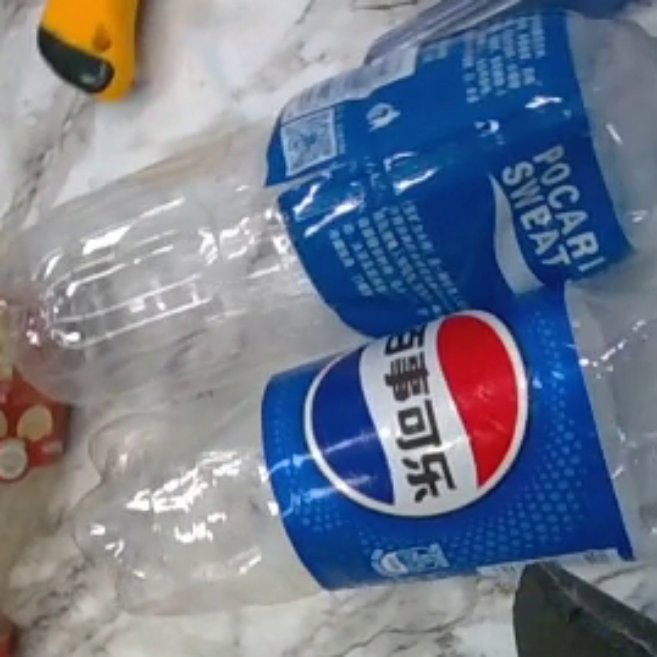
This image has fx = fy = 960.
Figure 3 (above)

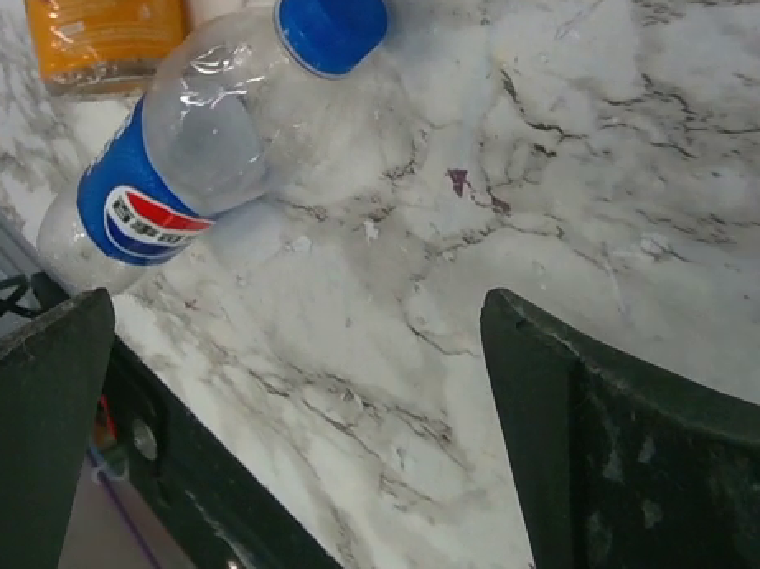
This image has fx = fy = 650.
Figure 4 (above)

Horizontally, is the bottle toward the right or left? left
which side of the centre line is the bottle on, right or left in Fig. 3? right
